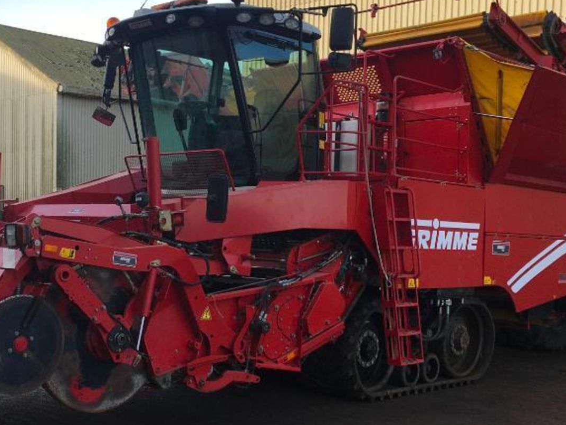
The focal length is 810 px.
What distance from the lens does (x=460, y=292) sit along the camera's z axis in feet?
23.1

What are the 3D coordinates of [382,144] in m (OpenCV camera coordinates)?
(0.84, -0.57, 6.90)

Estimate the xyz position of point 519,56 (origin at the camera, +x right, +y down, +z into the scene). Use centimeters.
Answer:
(220, -145, 766)

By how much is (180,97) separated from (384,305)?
2252mm

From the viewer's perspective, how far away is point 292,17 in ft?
19.8

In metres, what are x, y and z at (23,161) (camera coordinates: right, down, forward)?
(-6.52, -1.28, 20.46)

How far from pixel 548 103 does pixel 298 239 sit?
2.46 meters

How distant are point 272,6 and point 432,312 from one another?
30.6ft

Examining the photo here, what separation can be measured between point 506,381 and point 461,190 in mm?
2160

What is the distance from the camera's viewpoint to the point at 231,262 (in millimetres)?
5646

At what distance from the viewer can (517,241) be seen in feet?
24.3

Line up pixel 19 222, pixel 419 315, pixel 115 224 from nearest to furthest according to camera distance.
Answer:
pixel 19 222 → pixel 115 224 → pixel 419 315

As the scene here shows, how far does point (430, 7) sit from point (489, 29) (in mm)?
5992

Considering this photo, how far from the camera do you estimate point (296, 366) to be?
5.68m

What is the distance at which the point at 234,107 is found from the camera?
6.11 m

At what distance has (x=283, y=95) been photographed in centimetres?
631

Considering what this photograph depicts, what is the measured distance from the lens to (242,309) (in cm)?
525

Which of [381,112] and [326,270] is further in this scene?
[381,112]

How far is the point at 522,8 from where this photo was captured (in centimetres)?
1199

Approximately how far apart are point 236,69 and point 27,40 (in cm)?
1769

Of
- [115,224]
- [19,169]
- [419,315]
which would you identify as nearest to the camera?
[115,224]

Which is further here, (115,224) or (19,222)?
(115,224)

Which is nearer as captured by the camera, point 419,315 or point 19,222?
point 19,222
